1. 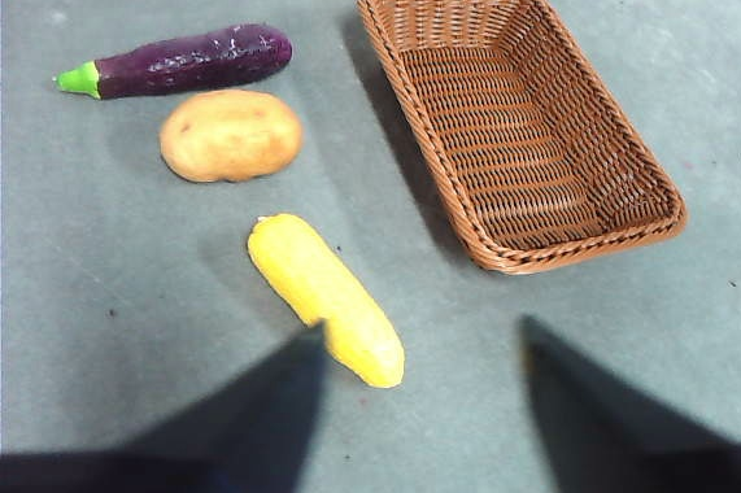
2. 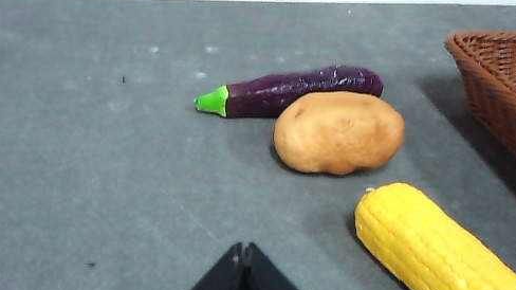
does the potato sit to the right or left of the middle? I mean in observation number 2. Right
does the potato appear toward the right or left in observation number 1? Left
